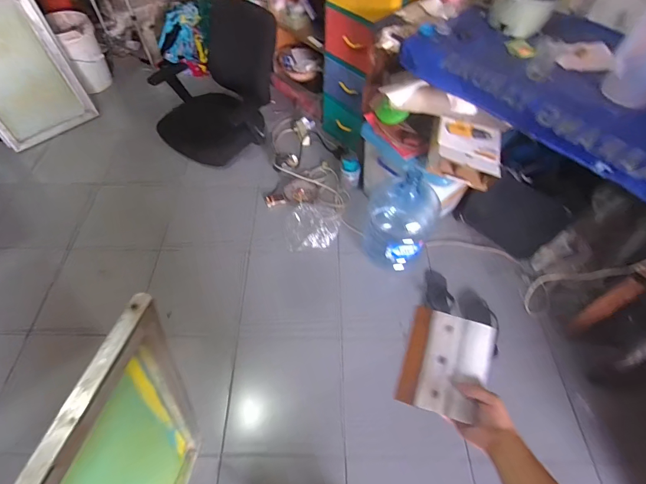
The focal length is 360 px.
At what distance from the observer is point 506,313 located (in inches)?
60.58

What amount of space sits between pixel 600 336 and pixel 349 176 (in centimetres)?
121.4

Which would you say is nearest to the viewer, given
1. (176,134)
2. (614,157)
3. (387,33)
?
(614,157)

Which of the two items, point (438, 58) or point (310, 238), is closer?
point (438, 58)

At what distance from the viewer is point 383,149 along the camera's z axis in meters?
1.554

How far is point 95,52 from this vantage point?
2.193 meters

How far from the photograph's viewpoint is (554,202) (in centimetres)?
142.8

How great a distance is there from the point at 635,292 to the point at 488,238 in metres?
0.629

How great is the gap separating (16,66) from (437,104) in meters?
2.118

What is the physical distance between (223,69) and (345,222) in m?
1.248

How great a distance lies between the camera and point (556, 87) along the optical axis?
44.19 inches

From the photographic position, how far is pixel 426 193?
139.7cm

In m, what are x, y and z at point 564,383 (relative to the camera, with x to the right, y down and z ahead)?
(0.928, 0.547, 1.394)

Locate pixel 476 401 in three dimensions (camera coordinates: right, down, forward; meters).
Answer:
(0.225, 0.235, 0.530)

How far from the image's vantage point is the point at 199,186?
1934 mm

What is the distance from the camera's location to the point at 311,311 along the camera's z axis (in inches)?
57.79

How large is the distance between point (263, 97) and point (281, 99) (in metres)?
0.215

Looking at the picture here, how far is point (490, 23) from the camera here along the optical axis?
1.303m

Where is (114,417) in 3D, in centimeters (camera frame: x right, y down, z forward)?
(-30.4, 25.7, 51.6)

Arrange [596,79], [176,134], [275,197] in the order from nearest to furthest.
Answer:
[596,79] < [275,197] < [176,134]

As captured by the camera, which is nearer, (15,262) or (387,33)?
(387,33)

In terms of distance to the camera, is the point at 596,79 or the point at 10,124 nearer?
the point at 596,79

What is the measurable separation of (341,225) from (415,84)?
0.667 m
